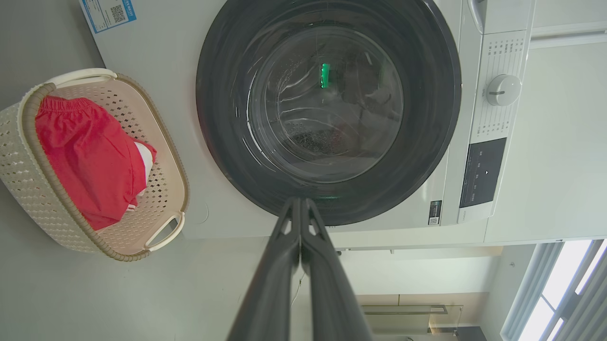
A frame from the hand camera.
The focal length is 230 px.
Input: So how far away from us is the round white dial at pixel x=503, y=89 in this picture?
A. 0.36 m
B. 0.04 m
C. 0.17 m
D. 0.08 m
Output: A
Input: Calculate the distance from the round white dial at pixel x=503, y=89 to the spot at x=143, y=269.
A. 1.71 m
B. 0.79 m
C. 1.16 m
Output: B
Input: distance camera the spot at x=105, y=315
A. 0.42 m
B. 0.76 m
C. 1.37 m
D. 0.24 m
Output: A
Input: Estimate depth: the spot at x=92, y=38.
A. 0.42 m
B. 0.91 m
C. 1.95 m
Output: A
